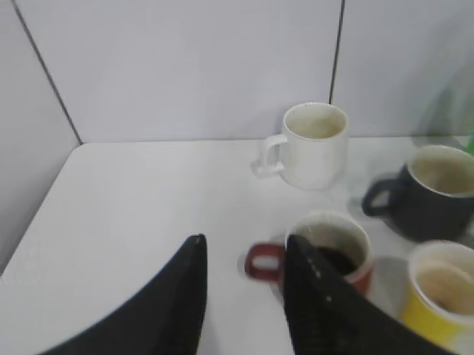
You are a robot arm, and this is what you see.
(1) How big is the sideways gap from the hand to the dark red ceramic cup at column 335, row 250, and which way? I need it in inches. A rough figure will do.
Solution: right: 4
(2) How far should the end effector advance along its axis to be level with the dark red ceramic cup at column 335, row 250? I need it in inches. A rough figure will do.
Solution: 8
